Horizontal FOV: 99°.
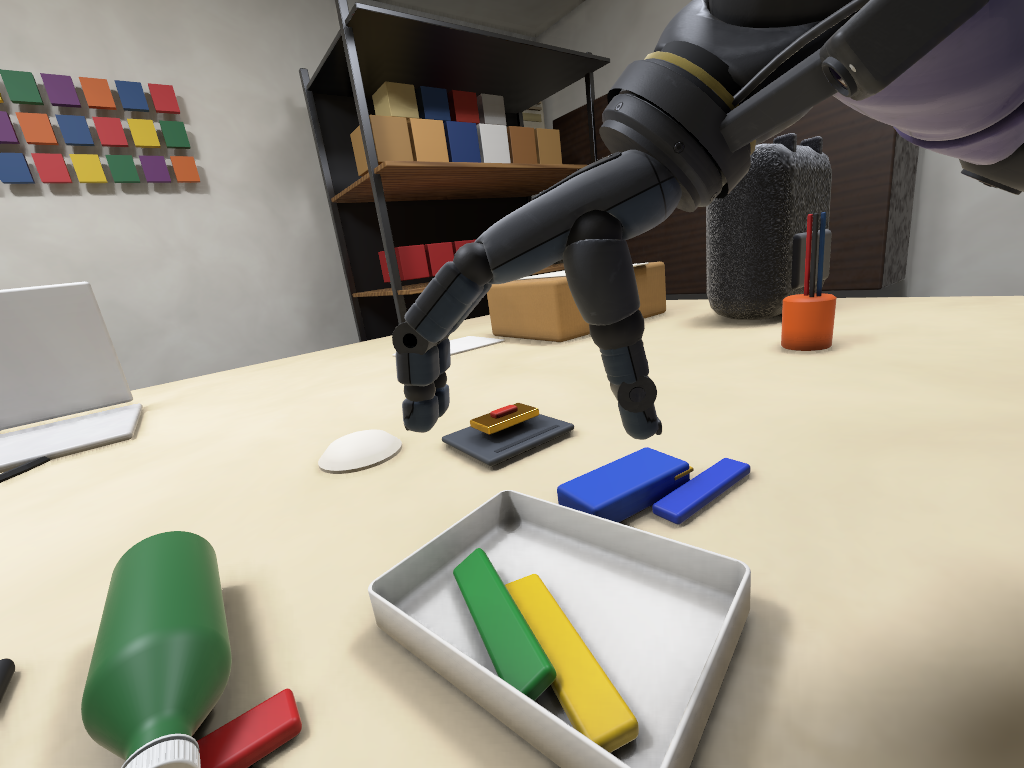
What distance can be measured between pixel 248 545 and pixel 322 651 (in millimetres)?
203

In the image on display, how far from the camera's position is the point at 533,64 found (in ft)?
8.86

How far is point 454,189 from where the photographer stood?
9.611 feet

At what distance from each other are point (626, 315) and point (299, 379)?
1272 millimetres

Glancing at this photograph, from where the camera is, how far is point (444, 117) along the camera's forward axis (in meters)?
2.75

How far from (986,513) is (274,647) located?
57.0cm

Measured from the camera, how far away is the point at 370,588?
0.32m

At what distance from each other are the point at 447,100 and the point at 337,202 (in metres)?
0.94

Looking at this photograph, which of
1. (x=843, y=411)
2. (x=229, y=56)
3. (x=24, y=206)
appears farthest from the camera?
(x=229, y=56)

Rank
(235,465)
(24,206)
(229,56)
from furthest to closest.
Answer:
(229,56) > (24,206) > (235,465)

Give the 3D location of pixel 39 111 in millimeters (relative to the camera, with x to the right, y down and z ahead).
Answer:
(-2380, -1373, 2221)

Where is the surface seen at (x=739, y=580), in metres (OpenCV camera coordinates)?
(0.154, 0.133, 0.299)

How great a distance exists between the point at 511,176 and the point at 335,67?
3.634ft

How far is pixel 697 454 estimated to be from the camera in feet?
1.71

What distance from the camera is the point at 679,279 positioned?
9.276ft

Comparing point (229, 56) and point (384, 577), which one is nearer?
point (384, 577)

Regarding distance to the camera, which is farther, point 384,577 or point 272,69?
point 272,69

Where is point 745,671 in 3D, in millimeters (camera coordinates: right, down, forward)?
(137, 168, 258)

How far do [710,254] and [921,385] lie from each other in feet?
2.28

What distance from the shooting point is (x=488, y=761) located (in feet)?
0.75

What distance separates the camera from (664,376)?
83.9 cm

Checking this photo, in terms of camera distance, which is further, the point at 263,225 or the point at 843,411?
the point at 263,225

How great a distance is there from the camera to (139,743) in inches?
8.45
